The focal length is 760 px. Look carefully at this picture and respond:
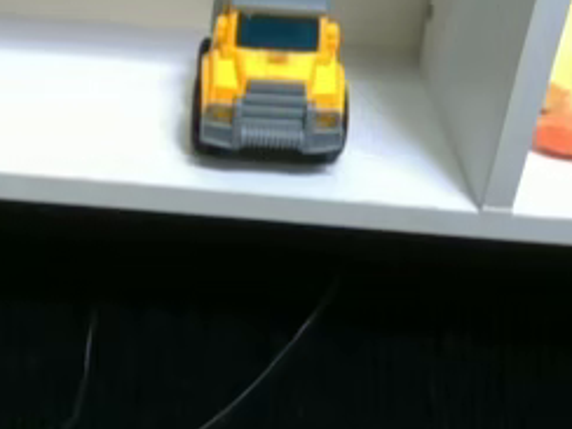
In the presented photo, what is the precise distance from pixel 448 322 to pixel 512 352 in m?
0.04

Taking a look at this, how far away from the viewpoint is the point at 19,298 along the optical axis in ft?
1.22

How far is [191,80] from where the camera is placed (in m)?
0.39

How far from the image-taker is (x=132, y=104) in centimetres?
35.8

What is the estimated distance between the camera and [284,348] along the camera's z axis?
1.175 feet

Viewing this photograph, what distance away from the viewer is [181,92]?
375 millimetres

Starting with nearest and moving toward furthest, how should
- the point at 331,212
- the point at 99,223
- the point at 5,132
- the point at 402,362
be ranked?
the point at 331,212
the point at 5,132
the point at 402,362
the point at 99,223

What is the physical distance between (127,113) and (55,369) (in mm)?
120

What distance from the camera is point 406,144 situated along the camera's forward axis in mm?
344

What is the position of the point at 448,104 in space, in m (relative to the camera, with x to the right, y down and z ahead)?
(0.075, -0.050, 0.361)

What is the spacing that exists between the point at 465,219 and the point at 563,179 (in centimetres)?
5.9

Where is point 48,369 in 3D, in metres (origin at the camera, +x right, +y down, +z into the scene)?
(-0.106, 0.069, 0.330)

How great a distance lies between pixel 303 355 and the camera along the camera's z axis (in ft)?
1.17

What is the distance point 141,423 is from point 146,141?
4.65 inches

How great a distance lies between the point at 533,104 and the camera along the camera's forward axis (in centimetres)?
28.3

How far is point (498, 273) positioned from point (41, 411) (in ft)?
0.86

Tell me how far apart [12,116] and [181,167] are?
8.8 centimetres

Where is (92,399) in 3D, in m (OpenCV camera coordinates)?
(-0.083, 0.079, 0.316)

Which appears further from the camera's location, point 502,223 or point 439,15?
point 439,15

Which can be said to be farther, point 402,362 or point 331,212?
point 402,362

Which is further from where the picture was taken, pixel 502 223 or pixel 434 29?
pixel 434 29

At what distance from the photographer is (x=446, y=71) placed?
374mm

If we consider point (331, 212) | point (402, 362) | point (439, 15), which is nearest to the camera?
point (331, 212)
